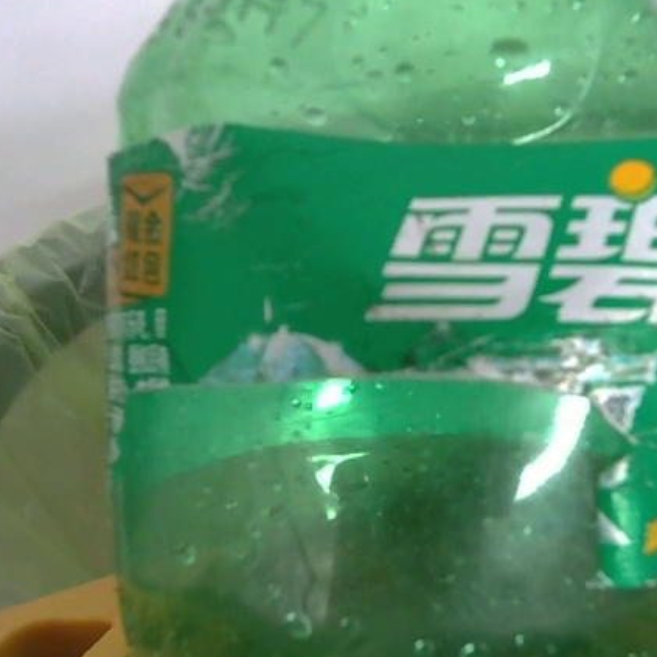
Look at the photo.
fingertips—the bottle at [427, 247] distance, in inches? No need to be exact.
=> 2 in
